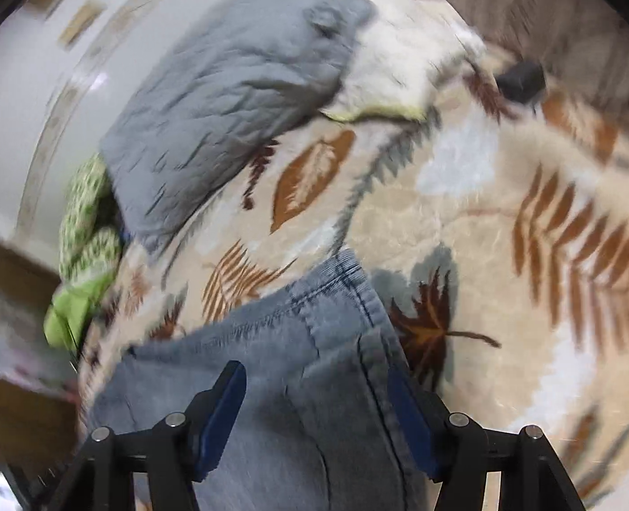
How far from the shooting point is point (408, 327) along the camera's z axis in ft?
0.62

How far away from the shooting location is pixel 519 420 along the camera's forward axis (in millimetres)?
113

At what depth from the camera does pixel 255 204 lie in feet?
1.31

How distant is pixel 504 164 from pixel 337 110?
10.94 inches

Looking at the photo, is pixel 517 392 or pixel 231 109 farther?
pixel 231 109

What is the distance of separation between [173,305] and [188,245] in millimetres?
121

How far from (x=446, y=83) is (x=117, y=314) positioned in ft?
2.77

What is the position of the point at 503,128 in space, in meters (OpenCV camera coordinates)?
(0.177, -0.128, 0.196)

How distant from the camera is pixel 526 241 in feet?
0.53

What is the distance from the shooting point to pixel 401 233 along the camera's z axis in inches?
9.20

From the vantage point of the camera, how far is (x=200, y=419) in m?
0.07

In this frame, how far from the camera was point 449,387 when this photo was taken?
15.1 cm

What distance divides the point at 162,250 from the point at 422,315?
55.7 centimetres

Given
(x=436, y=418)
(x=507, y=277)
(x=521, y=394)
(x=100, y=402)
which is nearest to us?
(x=436, y=418)

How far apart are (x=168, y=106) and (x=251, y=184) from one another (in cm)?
26.5

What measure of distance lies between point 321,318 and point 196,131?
1.283 ft

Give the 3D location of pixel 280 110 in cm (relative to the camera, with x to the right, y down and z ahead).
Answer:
(-5.4, -24.1, 40.4)

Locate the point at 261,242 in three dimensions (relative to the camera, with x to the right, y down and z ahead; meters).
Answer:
(-0.067, -0.017, 0.345)

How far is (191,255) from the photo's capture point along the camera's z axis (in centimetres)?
44.9

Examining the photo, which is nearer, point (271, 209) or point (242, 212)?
point (271, 209)

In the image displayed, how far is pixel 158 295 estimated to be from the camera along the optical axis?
0.46 metres

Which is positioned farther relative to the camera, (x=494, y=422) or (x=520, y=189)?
(x=520, y=189)

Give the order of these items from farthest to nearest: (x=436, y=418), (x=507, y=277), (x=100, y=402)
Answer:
(x=100, y=402) > (x=507, y=277) > (x=436, y=418)
